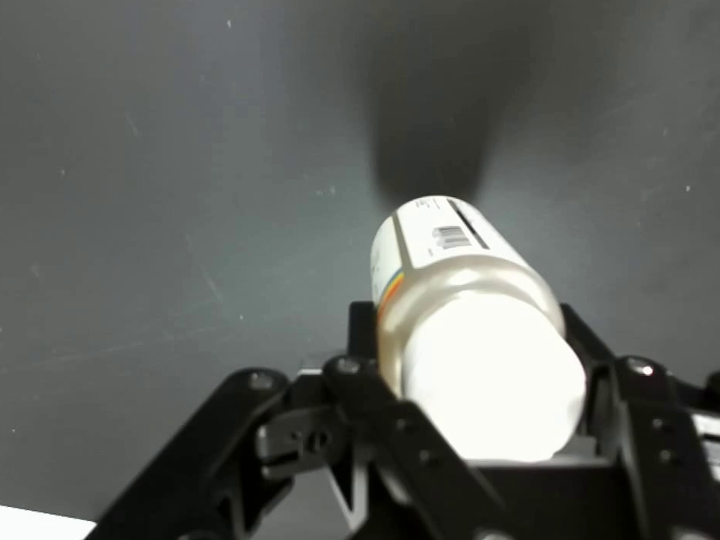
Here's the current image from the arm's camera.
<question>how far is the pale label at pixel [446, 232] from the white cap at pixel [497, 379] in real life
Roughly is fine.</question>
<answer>roughly 6 centimetres</answer>
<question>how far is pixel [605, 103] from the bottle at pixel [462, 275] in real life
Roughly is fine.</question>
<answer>roughly 14 centimetres</answer>
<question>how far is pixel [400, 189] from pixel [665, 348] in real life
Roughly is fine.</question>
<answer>roughly 16 centimetres</answer>
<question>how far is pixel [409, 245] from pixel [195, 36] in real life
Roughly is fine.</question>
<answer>roughly 14 centimetres</answer>
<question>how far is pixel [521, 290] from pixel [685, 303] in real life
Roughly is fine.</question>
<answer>roughly 18 centimetres</answer>
